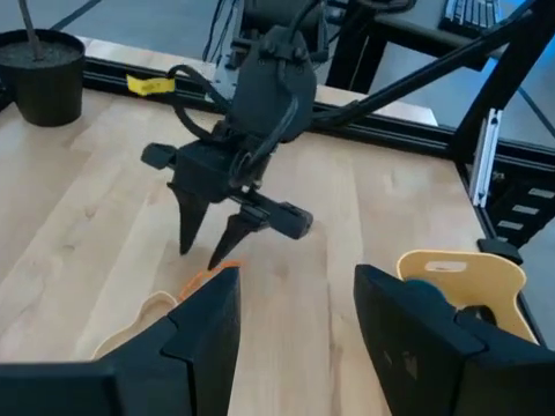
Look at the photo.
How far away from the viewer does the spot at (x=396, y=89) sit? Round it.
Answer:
Approx. 59 cm
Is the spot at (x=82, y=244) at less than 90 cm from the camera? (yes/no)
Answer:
Yes
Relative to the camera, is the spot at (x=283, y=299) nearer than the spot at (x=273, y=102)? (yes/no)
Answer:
No
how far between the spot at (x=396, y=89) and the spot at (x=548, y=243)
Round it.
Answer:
Approx. 175 cm
